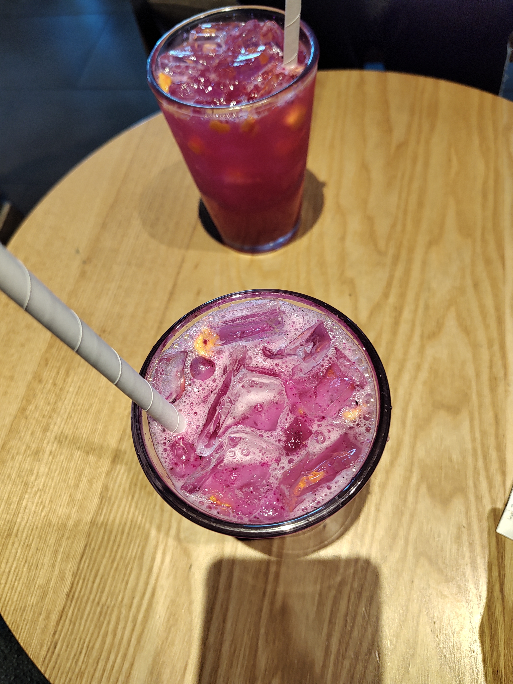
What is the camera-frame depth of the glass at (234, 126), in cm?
29.4
